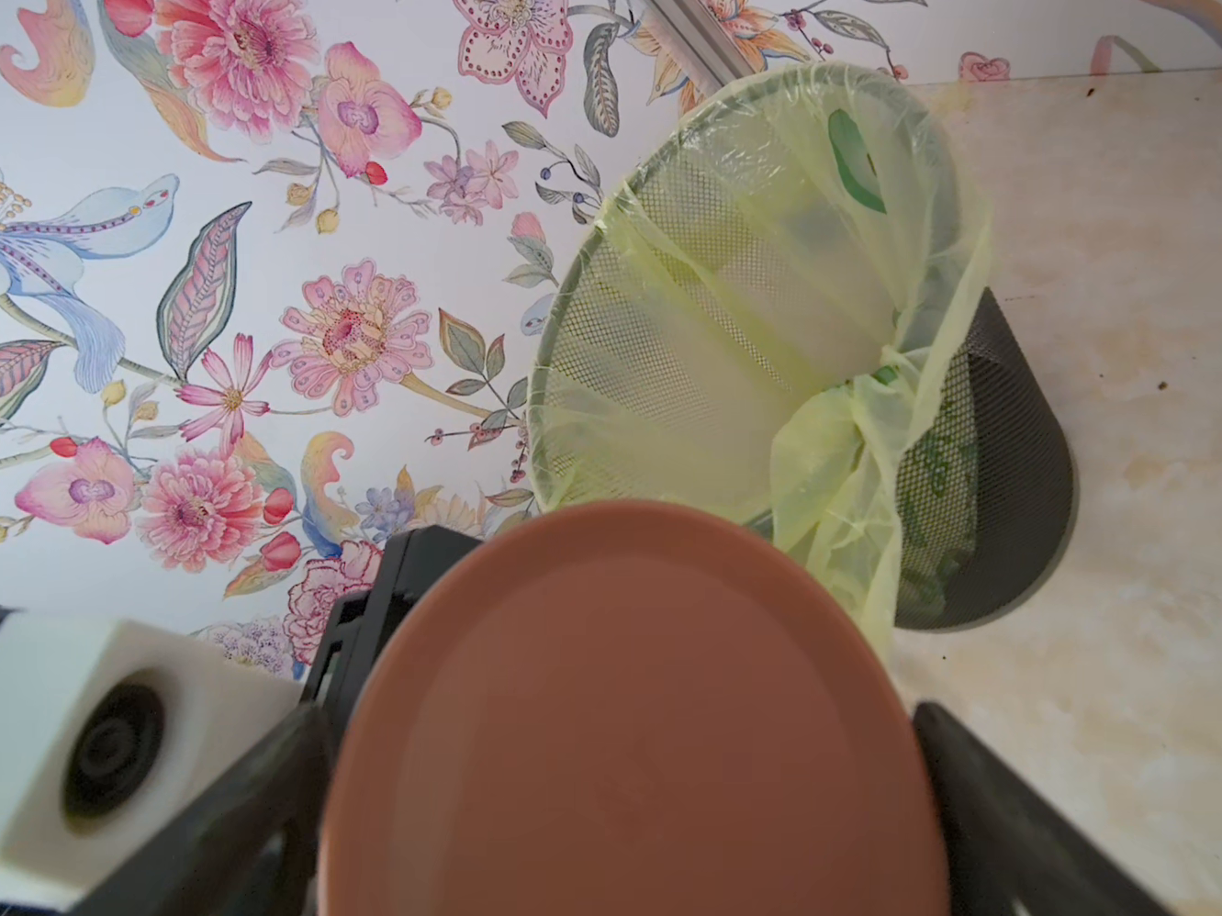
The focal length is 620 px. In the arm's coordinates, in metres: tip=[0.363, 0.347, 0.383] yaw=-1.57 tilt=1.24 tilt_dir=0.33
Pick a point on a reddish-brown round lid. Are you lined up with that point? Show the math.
Reddish-brown round lid: pixel (631, 783)
Going straight down, the gripper lands at: (618, 751)
Gap right in the image ≈ 0.013 m
Gap up in the image ≈ -0.006 m
Image right, in the arm's axes = (cos(yaw), sin(yaw)) = (cos(-1.57), sin(-1.57)) = (0.001, -1.000)
Image up, in the arm's axes = (-sin(yaw), cos(yaw)) = (1.000, 0.001)
Move = gap right · image right + gap up · image up = 0.013 · (0.001, -1.000) + (-0.006) · (1.000, 0.001) = (-0.006, -0.013) m
Target = tip + move = (0.363, 0.347) + (-0.006, -0.013) = (0.357, 0.334) m
Distance to move = √((-0.006)² + (-0.013)²) = 0.014 m
Lined up (within 0.02 m)? 0.014 < 0.02, so yes
